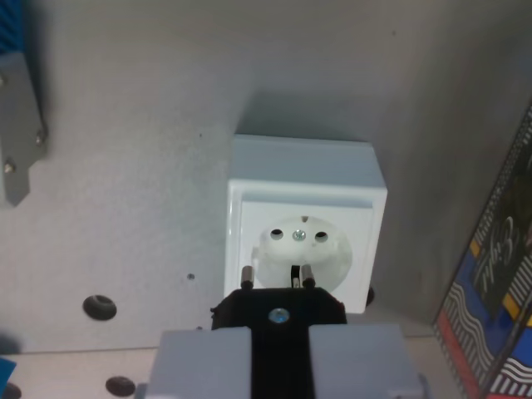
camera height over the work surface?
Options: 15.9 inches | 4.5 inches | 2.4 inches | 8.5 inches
8.5 inches
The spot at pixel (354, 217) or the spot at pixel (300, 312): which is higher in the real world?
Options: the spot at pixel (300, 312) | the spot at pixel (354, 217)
the spot at pixel (300, 312)
